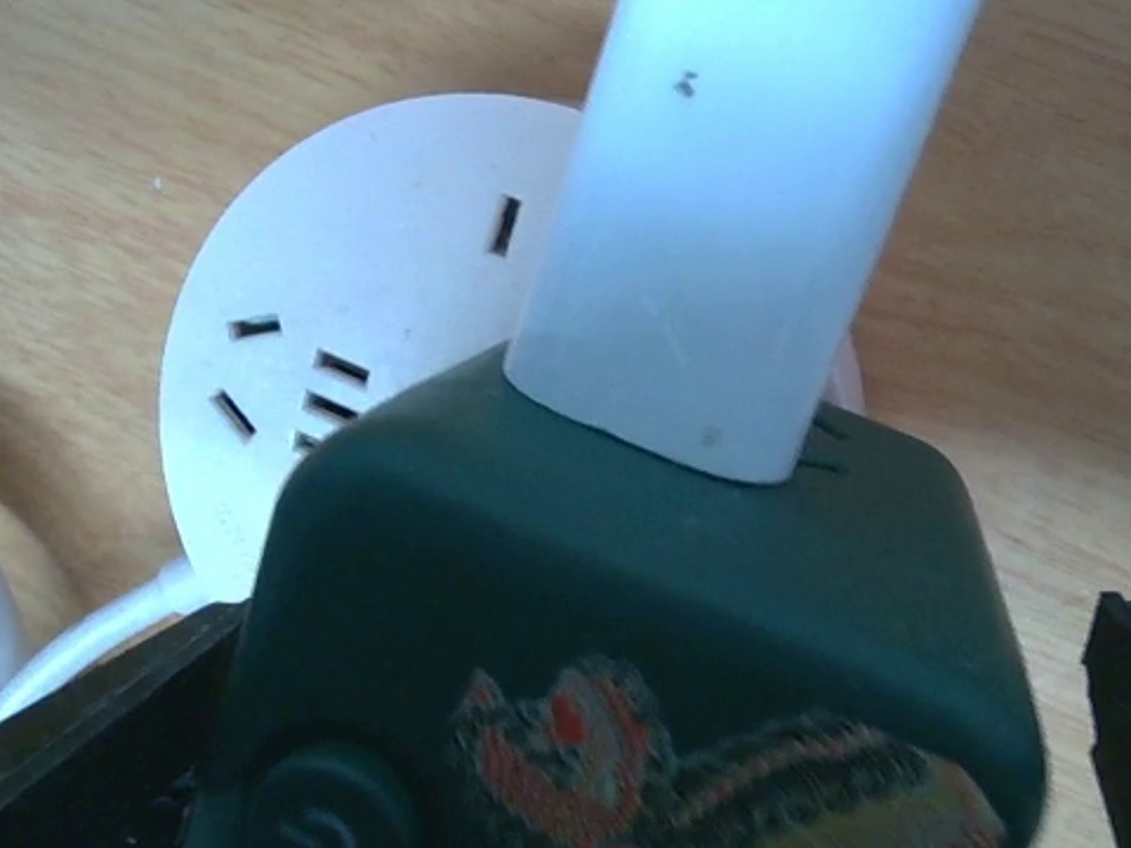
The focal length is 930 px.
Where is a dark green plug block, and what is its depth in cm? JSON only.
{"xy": [552, 660], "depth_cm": 5.8}
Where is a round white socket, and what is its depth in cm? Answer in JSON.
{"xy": [375, 260], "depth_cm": 12.3}
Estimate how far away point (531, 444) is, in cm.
6.6
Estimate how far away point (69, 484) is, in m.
0.176
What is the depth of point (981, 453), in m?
0.139
